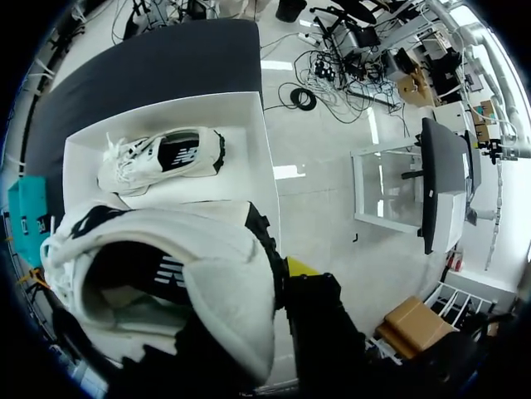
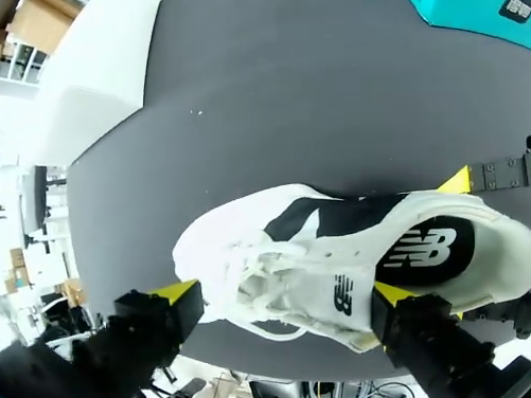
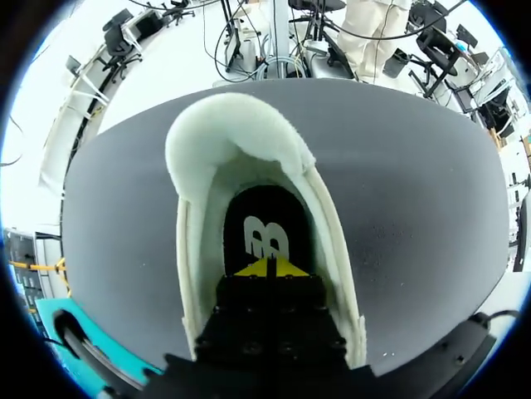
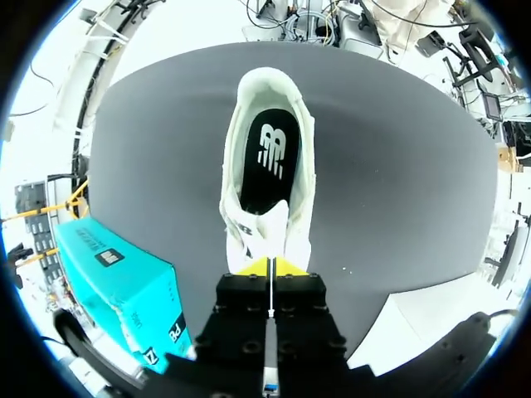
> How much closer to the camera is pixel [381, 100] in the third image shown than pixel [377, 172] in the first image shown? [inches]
44.4 in.
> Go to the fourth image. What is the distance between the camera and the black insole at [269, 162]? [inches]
7.5 in.
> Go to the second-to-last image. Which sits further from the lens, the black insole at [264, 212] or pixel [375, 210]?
Pixel [375, 210].
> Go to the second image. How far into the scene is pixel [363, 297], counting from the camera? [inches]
3.8 in.
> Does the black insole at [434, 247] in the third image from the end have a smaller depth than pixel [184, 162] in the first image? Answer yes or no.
Yes.
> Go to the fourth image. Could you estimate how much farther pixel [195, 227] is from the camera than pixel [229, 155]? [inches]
3.8 in.
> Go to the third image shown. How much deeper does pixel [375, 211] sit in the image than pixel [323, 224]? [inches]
3.1 in.
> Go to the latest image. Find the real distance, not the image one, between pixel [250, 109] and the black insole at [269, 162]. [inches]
2.4 in.
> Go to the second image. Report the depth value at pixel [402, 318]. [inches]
2.4 in.
